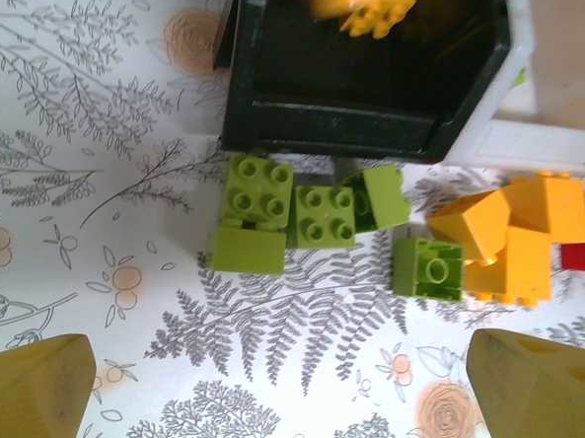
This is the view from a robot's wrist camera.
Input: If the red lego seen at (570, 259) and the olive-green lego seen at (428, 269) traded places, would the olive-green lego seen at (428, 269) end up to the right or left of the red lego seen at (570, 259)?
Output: right
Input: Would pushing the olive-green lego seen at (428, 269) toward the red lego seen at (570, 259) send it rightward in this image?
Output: yes
